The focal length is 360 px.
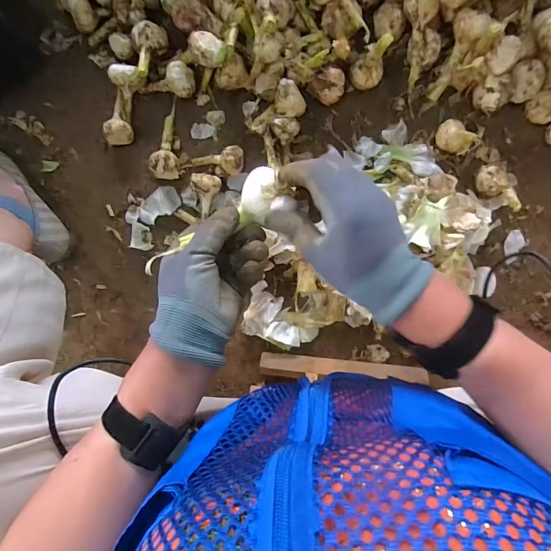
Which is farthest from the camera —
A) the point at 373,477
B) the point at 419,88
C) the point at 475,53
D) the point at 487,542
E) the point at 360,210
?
the point at 419,88

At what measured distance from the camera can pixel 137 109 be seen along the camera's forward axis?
62.6cm

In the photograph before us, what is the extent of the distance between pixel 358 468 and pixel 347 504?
1.9cm

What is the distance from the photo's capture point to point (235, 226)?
0.317 metres

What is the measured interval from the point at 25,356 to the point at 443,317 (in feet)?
1.540

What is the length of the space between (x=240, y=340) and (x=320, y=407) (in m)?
0.381

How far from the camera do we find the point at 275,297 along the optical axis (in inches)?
24.70

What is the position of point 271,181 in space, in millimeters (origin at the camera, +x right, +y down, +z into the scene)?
(-4, -79, 303)

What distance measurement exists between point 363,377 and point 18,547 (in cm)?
28.9

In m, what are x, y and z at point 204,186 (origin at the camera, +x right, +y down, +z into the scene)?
(-0.116, -0.146, 0.584)

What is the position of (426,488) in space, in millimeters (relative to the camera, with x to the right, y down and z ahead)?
(66, 94, 157)

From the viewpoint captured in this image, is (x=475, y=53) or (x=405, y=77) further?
(x=405, y=77)

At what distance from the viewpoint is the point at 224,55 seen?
1.793ft

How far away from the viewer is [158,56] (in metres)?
0.600

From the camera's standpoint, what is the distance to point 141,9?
0.584 m

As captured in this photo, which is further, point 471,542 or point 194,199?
point 194,199

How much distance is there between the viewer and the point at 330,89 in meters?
0.565

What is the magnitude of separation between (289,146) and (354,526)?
0.550 meters

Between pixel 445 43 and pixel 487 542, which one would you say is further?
pixel 445 43

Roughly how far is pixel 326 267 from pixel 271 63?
43.0 centimetres

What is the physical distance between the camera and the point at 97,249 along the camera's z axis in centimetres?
63.2

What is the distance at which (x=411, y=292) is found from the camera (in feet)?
0.885

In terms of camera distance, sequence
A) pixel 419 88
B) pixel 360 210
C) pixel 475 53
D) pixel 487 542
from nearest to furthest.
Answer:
pixel 487 542 → pixel 360 210 → pixel 475 53 → pixel 419 88
